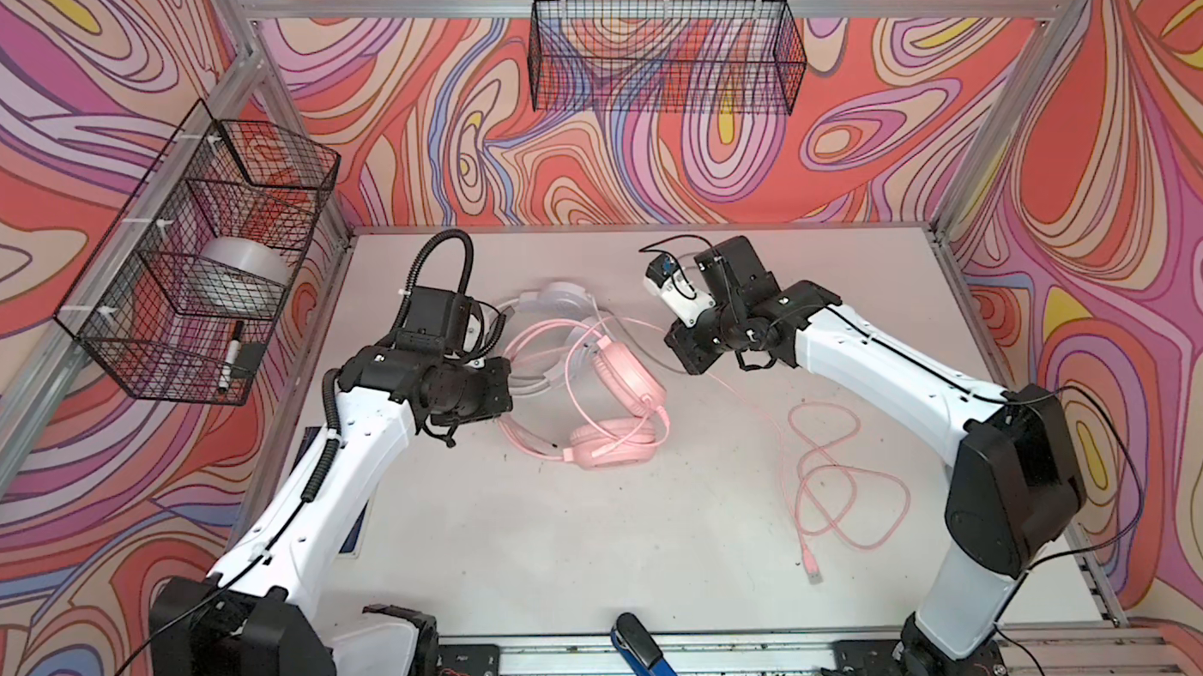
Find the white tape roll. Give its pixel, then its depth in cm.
(227, 274), 70.9 cm
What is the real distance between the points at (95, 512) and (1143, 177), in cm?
129.6
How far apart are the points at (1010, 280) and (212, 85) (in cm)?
129.7
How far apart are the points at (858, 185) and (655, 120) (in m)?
0.428
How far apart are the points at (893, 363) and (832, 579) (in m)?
0.422
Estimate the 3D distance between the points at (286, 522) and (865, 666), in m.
0.675
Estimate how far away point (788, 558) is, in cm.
84.3
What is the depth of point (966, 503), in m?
0.494
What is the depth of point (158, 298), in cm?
73.0
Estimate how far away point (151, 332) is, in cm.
71.9
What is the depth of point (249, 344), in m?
0.753
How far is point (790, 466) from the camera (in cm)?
93.3
